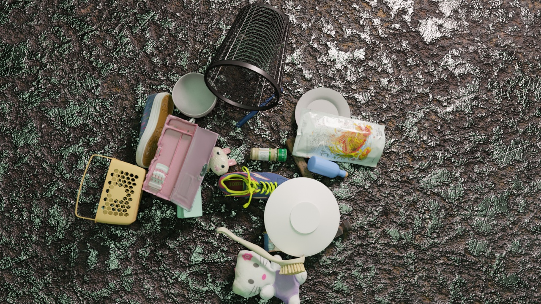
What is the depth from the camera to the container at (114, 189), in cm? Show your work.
Edges: (115, 158), (101, 223)
Physical span across the line of sight ≈ 19.0 cm
Span in pixels = √((115 - 101)² + (223 - 158)²) = 66 px
Focal length ≈ 390 px
Distance = focal length · physical span / span in pixels = 390 · 19.0 / 66 = 112.3 cm
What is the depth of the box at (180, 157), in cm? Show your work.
Edges: (194, 123), (166, 200)
Physical span across the line of sight ≈ 22.9 cm
Span in pixels = √((194 - 166)² + (200 - 123)²) = 82 px
Distance = focal length · physical span / span in pixels = 390 · 22.9 / 82 = 108.9 cm
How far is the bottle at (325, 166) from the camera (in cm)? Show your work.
Edges: (308, 162), (347, 175)
Physical span across the line of sight ≈ 12.7 cm
Span in pixels = √((347 - 308)² + (175 - 162)²) = 41 px
Distance = focal length · physical span / span in pixels = 390 · 12.7 / 41 = 120.8 cm
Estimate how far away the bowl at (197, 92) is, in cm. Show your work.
Edges: (181, 76), (204, 116)
Physical span across the line of sight ≈ 13.9 cm
Span in pixels = √((204 - 181)² + (116 - 76)²) = 46 px
Distance = focal length · physical span / span in pixels = 390 · 13.9 / 46 = 117.8 cm
